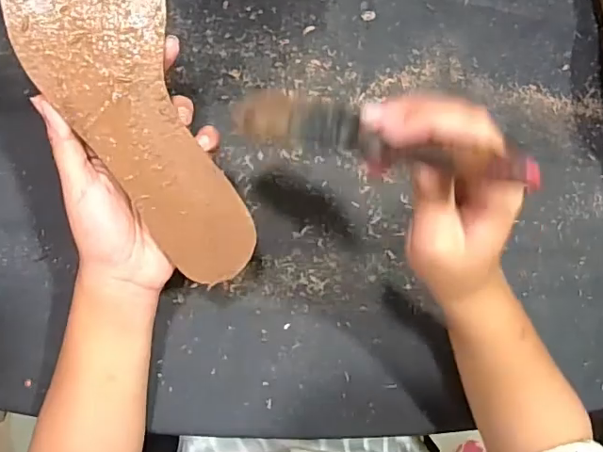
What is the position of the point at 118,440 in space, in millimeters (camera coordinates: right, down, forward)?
(-112, 141, 345)

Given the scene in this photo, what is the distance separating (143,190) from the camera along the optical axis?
306 mm

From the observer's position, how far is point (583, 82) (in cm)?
54.9

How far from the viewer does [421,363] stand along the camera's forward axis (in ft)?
1.45

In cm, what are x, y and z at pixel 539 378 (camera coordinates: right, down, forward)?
(15.6, 10.1, 34.7)

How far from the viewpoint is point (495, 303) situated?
312 millimetres

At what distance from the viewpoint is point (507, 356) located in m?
0.33

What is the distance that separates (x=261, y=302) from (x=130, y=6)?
231mm

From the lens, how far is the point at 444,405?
1.459ft

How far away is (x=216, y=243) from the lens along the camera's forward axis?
1.086 feet

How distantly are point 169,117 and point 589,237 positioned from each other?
1.293 ft

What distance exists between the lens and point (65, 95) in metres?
0.28

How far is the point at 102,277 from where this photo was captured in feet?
1.03

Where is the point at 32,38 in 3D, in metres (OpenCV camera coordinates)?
(-0.137, -0.096, 0.264)
